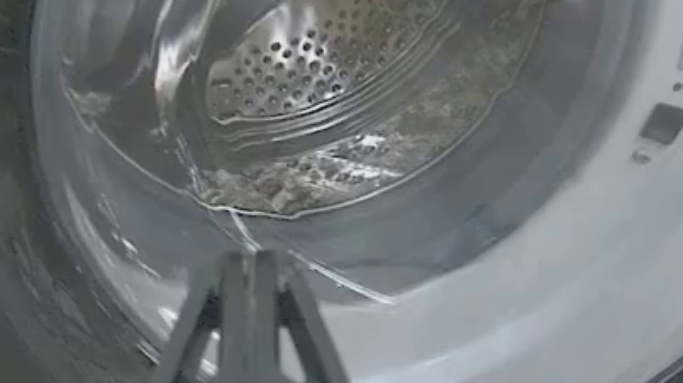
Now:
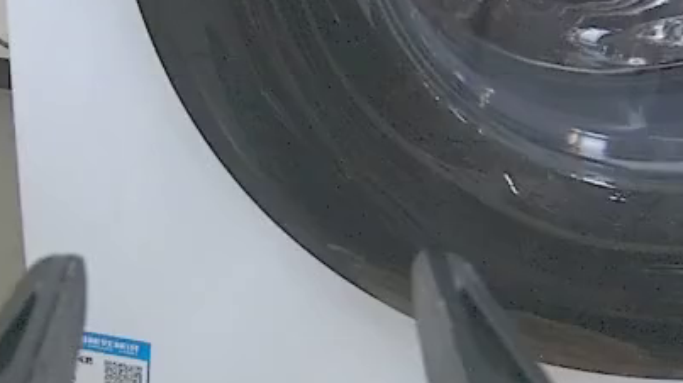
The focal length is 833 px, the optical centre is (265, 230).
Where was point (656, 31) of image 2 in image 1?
[308, 192]
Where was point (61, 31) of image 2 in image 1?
out of view
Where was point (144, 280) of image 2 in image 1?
out of view
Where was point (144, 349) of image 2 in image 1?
out of view
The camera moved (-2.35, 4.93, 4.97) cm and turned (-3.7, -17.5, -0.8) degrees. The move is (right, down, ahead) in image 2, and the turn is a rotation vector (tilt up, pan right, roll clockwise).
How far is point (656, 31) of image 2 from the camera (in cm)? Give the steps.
Same point in image 1: (308, 192)
Lens distortion: small
Without the rotation = (308, 192) rotated by (3.7, 17.5, 0.8) degrees = (578, 136)
Parallax in y = 136 - 31 = 105 px
Pixels from centre = 136 - 230 = -94 px
Depth = (focal length * move down - pixels from centre * move ahead) / parallax = (833 * 4.93 - (-94) * 4.97) / 105 = (4106.69 - (-467.18)) / 105 = 4573.87 / 105 = 43.6 cm
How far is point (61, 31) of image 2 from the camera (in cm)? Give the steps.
Same point in image 1: out of view, so can't triangulate
Depth by eye ≈ 41.7 cm
